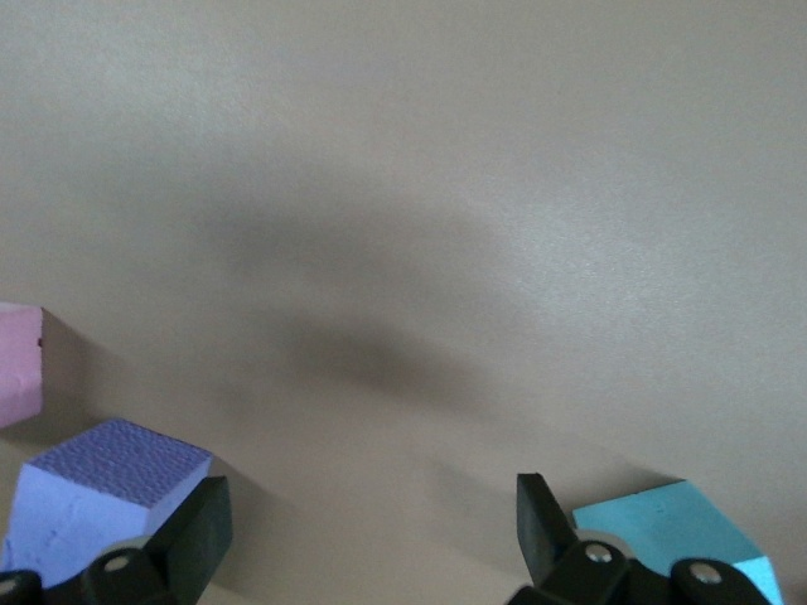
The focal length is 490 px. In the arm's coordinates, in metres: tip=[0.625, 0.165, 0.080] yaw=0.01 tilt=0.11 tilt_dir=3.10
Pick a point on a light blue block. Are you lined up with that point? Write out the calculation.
Light blue block: pixel (675, 530)
Going straight down, the gripper lands at: (400, 403)
Error right in the image ≈ 0.123 m
Error up in the image ≈ -0.044 m
Image right, in the arm's axes = (cos(yaw), sin(yaw)) = (cos(0.01), sin(0.01)) = (1.000, 0.010)
Image up, in the arm's axes = (-sin(yaw), cos(yaw)) = (-0.010, 1.000)
Move = error right × image right + error up × image up = 0.123 × (1.000, 0.010) + (-0.044) × (-0.010, 1.000) = (0.123, -0.043) m
Target = tip + move = (0.625, 0.165) + (0.123, -0.043) = (0.748, 0.122) m
Length of the move = √(0.123² + (-0.043)²) = 0.130 m
Lined up (within 0.02 m)? 0.130 ≥ 0.02, so no
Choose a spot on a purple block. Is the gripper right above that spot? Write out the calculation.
Purple block: pixel (101, 485)
Going straight down, the gripper lands at: (400, 403)
Error right in the image ≈ -0.124 m
Error up in the image ≈ -0.022 m
Image right, in the arm's axes = (cos(yaw), sin(yaw)) = (cos(0.01), sin(0.01)) = (1.000, 0.010)
Image up, in the arm's axes = (-sin(yaw), cos(yaw)) = (-0.010, 1.000)
Move = error right × image right + error up × image up = -0.124 × (1.000, 0.010) + (-0.022) × (-0.010, 1.000) = (-0.124, -0.023) m
Target = tip + move = (0.625, 0.165) + (-0.124, -0.023) = (0.501, 0.142) m
Length of the move = √((-0.124)² + (-0.023)²) = 0.126 m
Lined up (within 0.02 m)? 0.126 ≥ 0.02, so no
